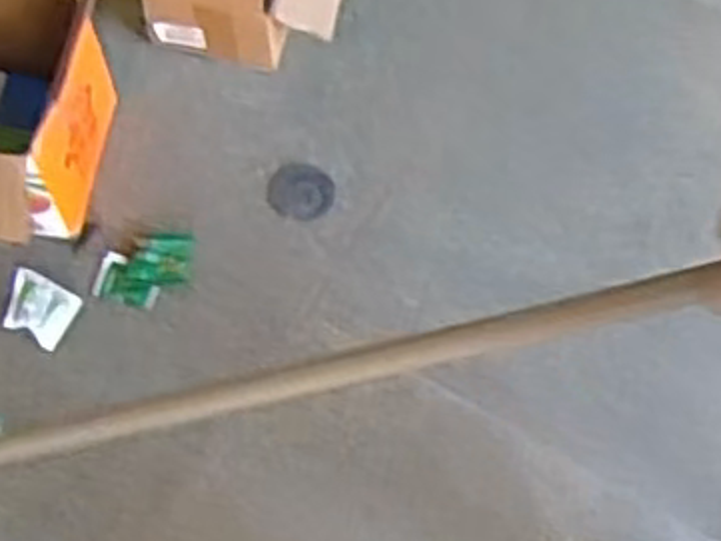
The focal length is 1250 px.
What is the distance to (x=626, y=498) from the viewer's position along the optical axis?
50.85 inches

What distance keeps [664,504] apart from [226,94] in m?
0.684

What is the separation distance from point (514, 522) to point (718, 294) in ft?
2.341

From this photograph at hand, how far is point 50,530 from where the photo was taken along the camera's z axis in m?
1.248

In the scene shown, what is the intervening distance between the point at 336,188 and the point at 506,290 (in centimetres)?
22.6

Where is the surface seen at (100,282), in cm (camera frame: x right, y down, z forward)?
(-28.8, 1.4, 138.2)

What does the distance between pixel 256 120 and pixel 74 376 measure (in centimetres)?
37.4

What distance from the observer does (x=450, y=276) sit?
1.411 m

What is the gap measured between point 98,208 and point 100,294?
0.102m

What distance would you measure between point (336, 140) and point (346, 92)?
6.6cm

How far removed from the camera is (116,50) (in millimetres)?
1484

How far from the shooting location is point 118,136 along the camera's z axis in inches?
56.87

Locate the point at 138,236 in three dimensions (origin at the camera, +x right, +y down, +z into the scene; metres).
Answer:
(-0.249, -0.038, 1.401)

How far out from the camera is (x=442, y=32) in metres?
1.548

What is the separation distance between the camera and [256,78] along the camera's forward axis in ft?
4.951

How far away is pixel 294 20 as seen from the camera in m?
1.430

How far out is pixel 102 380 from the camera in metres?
1.338

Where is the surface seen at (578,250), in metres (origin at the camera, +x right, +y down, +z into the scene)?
(0.241, -0.021, 1.410)
